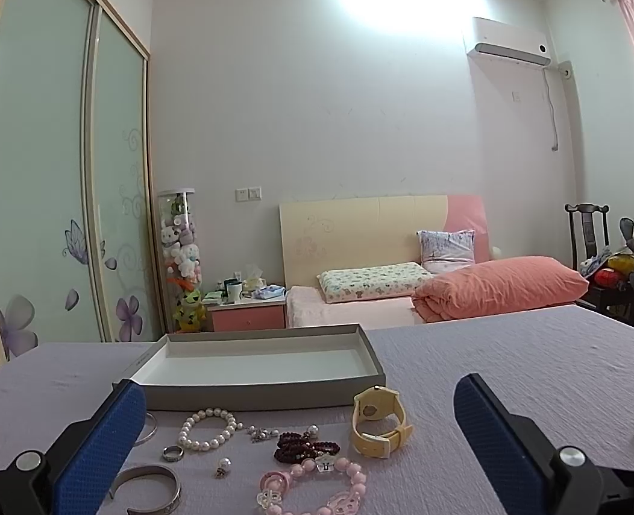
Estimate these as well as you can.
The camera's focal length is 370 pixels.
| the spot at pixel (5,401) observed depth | 15 in |
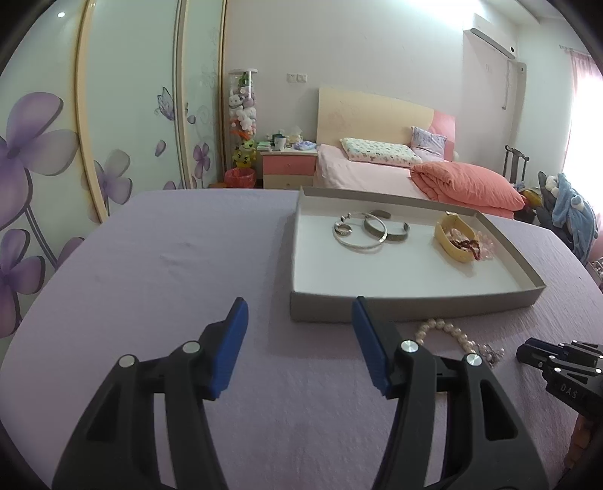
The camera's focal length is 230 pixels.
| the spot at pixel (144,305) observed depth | 7 in |
